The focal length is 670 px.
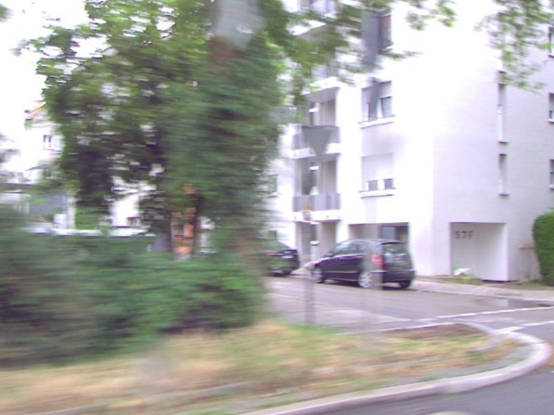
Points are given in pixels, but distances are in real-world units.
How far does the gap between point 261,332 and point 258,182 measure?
168cm

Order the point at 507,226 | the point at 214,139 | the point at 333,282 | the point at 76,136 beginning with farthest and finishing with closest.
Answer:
the point at 507,226
the point at 333,282
the point at 76,136
the point at 214,139

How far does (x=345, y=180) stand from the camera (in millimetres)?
28212

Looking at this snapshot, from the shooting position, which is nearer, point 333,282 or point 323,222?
point 333,282

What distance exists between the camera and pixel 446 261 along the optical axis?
29.0m

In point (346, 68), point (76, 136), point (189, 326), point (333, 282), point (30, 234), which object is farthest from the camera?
point (333, 282)

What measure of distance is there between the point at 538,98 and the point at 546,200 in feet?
13.4

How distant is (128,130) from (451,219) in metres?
18.7

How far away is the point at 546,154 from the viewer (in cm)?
3033

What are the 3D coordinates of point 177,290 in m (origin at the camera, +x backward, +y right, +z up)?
(-6.75, -1.02, -0.82)

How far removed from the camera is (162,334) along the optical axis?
6.33 meters

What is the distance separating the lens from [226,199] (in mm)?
7129

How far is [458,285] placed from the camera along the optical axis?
69.6 feet

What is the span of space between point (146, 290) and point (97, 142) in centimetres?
766

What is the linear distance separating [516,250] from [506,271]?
96cm

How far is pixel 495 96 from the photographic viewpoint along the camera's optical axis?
28.2 m

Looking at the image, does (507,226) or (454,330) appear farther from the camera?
(507,226)

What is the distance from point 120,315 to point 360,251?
256cm

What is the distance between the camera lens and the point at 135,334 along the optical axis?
6.27 metres

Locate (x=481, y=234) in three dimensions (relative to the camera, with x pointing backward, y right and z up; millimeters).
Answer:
(-28514, 8067, -1073)

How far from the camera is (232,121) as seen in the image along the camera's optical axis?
23.8 ft

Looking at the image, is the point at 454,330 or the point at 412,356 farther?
the point at 454,330

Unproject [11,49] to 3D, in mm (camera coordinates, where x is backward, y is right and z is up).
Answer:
(-6672, -2769, 1602)
